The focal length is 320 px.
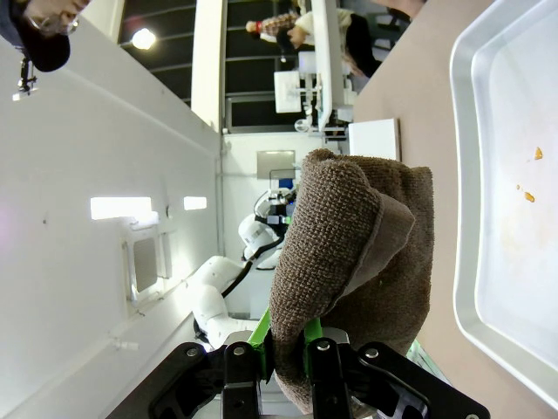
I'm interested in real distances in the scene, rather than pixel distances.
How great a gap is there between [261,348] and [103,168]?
9.266 ft

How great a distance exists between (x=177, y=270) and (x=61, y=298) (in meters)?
2.155

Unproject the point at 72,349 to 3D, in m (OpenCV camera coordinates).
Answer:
(-1.495, 0.964, 1.820)

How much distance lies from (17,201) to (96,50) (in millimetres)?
1544

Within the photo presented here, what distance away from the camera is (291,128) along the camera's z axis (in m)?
5.705

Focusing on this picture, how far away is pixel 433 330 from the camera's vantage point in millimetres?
471

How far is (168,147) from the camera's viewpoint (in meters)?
3.851

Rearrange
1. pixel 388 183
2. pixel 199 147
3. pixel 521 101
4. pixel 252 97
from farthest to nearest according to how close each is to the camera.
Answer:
pixel 252 97, pixel 199 147, pixel 521 101, pixel 388 183

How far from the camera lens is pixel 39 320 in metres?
1.542

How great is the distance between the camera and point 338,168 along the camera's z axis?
115 mm

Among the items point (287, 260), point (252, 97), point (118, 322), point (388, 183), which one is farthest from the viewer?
point (252, 97)

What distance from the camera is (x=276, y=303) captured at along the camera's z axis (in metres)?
0.124

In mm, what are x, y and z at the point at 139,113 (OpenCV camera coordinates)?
(-1504, -1096, 3074)

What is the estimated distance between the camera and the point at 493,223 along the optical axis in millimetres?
307

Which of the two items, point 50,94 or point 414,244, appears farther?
point 50,94

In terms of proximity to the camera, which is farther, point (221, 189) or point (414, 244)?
point (221, 189)

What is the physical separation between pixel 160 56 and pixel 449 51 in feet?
19.087

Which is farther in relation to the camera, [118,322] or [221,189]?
[221,189]

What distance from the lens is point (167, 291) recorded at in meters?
3.589

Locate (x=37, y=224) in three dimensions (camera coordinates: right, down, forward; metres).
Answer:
(-1.561, 0.055, 1.642)

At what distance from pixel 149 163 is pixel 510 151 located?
3.534 meters

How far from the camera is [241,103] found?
18.717ft
